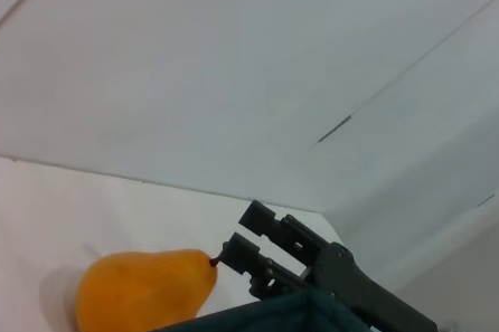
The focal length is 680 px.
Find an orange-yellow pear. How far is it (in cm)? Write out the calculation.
Location: (144, 295)
Opposite edges: (75, 315), (210, 264)
Apparent size = √((210 − 75)² + (315 − 264)²) = 144 px
Physical size ≈ 8.2 cm
Depth = focal length × physical size / apparent size = 680 × 8.2 / 144 = 38.7 cm
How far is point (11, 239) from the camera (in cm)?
41.4
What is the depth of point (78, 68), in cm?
41.3
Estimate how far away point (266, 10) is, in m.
0.46
